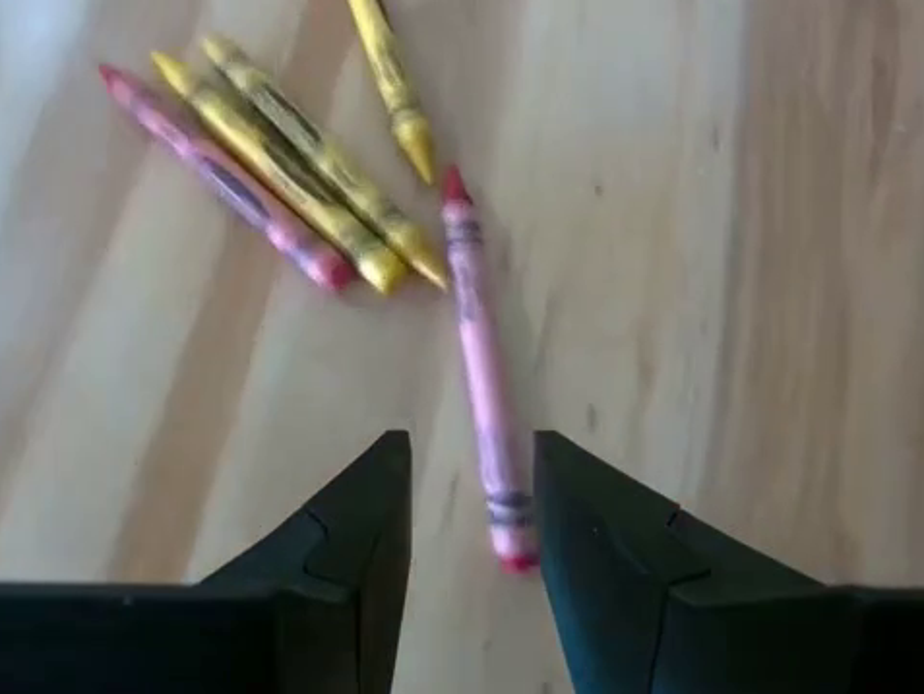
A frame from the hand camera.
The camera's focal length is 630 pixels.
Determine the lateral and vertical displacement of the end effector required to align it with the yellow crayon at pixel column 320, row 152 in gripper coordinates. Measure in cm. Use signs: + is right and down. -3.5, -4.9
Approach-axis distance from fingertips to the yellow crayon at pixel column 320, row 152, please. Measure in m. 0.067
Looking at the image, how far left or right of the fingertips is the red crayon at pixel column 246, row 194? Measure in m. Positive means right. -0.053
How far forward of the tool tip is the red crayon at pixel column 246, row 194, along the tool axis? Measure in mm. 63
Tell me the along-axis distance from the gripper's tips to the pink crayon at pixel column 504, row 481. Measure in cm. 1.9
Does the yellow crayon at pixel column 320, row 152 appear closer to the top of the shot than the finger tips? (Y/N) Y.
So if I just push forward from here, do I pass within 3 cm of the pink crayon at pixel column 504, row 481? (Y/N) Y.
